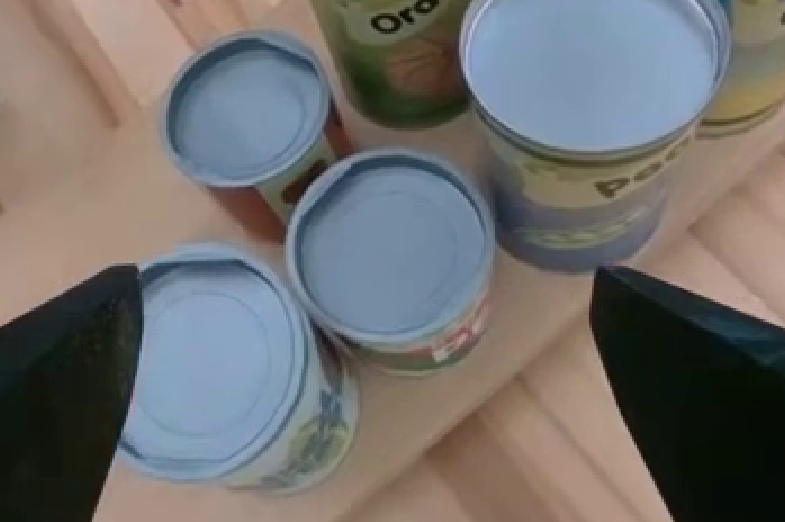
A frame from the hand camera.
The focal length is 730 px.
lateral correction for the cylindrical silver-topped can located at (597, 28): right
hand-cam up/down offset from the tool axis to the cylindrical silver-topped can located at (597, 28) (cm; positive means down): -2.1
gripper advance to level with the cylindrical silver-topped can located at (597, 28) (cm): 10.6
